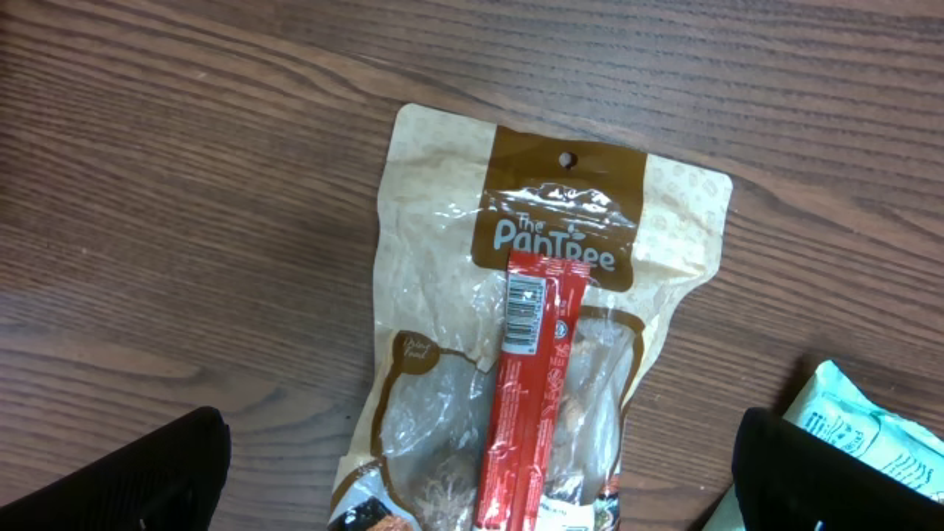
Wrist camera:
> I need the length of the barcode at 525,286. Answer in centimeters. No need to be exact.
3cm
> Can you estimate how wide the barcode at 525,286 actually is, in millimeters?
15mm
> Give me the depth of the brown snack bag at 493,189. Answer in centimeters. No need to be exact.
20cm
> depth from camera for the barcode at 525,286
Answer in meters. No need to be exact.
0.20m
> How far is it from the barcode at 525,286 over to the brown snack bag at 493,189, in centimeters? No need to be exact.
4cm
